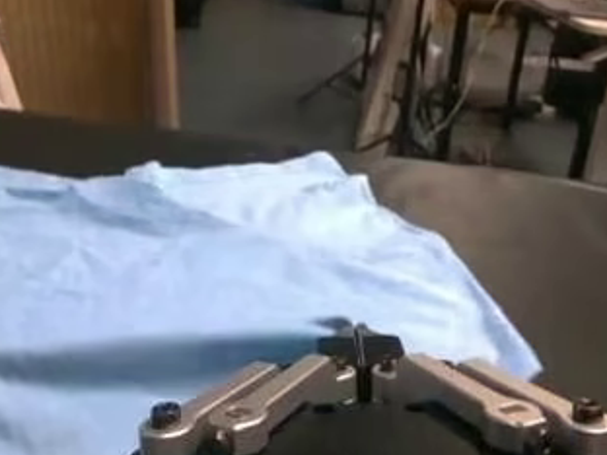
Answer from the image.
Comparing the surface at (117, 220) and the surface at (308, 6), the smaller distance from the camera belongs to the surface at (117, 220).
Seen from the camera, the surface at (18, 275) lies at a depth of 13.8 inches.
Relative to the camera, the shirt at (47, 271) sits at a depth of 13.9 inches.
The depth of the surface at (386, 39) is 99.2 inches.
The surface at (191, 280) is at a depth of 13.9 inches.
In this image, the depth of the surface at (407, 28) is roughly 92.3 inches.
Measured point to point, the surface at (386, 39) and the surface at (308, 6) are 150.8 inches apart.
The segment joining the surface at (191, 280) and the shirt at (47, 271) has a length of 3.1 inches.
